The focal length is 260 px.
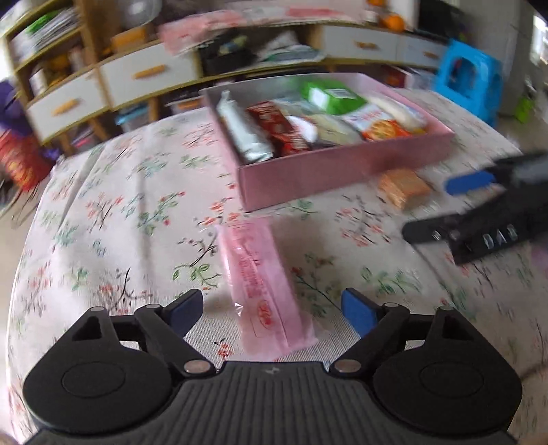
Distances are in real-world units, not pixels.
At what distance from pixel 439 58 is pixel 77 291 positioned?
1817 millimetres

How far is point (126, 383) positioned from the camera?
4.7cm

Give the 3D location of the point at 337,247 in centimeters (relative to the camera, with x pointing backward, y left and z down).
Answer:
(-18.4, -4.9, 1.1)

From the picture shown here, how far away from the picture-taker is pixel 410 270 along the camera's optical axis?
0.168 meters

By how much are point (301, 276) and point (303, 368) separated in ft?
0.366

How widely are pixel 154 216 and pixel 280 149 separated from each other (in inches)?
4.97

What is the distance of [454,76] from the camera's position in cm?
107.8

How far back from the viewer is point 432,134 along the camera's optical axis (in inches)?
8.51

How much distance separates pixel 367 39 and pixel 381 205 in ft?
3.846

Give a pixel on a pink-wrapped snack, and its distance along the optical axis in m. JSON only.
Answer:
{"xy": [263, 284], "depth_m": 0.141}

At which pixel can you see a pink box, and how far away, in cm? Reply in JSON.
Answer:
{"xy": [342, 171], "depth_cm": 21.2}

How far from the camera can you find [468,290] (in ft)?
0.501

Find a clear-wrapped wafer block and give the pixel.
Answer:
(402, 188)

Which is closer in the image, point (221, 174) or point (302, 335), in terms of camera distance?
point (302, 335)

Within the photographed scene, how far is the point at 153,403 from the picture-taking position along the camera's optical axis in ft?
0.141

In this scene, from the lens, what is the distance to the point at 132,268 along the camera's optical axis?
18.0 centimetres

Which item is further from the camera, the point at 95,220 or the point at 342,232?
the point at 95,220

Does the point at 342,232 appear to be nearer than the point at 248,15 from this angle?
Yes

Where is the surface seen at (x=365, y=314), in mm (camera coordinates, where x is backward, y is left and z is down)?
(-107, -43, 37)

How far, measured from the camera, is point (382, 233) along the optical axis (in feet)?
0.621

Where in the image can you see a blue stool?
(469, 79)
